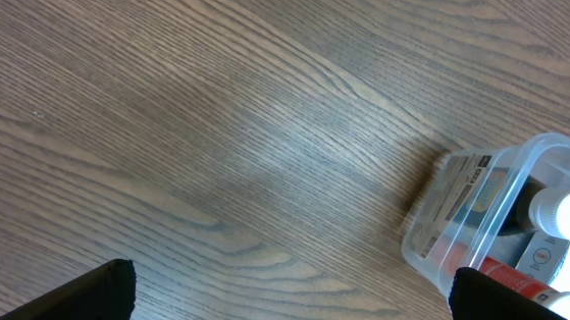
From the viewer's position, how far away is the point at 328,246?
11.27 inches

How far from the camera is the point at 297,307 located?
0.28 metres

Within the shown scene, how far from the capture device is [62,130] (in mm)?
256

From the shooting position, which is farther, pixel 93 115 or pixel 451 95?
pixel 451 95

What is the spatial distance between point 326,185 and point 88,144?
0.19 meters

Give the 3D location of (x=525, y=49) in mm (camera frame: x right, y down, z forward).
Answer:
(224, -103, 301)

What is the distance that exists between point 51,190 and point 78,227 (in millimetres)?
35

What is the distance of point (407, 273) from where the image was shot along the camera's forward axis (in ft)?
0.97

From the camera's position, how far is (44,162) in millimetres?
255

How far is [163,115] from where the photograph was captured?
264 mm

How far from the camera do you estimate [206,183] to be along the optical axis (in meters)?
0.27

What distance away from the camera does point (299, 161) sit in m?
0.28

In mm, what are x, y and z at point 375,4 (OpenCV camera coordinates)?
(78, -133, 281)

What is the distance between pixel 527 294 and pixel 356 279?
0.14m

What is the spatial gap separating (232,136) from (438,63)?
0.629 ft

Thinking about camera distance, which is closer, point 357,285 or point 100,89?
point 100,89

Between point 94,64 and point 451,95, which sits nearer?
point 94,64

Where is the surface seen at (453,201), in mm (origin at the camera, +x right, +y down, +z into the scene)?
(125, 31, 241)

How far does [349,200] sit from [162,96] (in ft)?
0.58

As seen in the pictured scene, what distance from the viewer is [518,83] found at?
30.1 centimetres

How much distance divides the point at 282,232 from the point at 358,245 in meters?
0.07
